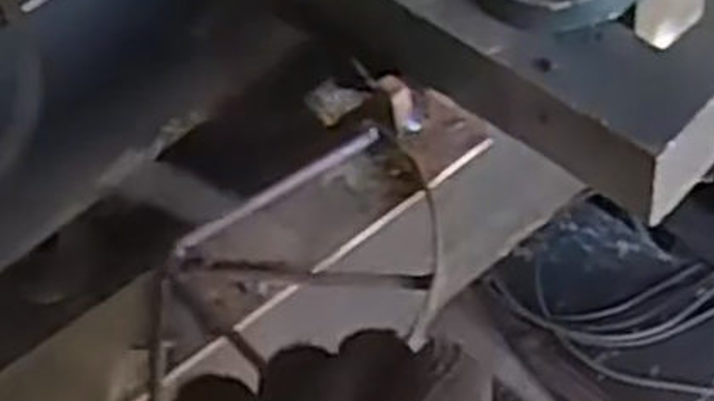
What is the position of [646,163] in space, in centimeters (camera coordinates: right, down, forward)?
(11.5, -1.5, 43.6)

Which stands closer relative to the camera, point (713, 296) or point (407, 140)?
point (407, 140)

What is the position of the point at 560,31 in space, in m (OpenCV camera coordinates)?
(0.086, -0.072, 0.468)

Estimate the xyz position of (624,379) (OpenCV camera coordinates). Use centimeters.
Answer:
(25.3, 17.0, 103.0)

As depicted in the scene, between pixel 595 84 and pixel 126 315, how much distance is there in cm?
21.5

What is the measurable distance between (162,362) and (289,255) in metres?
0.067

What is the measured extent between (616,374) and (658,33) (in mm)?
590

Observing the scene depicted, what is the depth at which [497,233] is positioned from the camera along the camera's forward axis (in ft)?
2.133

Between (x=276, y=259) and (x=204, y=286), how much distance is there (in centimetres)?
3.1

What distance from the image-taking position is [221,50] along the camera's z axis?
756mm

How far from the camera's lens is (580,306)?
1.068 metres

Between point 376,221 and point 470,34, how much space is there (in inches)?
3.50

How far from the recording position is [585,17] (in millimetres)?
462

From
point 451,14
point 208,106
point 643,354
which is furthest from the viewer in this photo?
point 643,354

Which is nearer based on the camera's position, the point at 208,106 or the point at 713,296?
the point at 208,106

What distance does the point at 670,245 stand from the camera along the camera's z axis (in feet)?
3.587

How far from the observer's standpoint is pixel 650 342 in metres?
1.047

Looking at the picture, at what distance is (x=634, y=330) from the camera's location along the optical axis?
1.057 metres

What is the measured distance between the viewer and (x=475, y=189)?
62.9 centimetres

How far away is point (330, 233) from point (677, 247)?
2.313 ft

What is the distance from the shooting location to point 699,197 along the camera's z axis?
110.6 cm

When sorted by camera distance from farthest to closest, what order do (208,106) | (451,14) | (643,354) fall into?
(643,354) > (208,106) > (451,14)
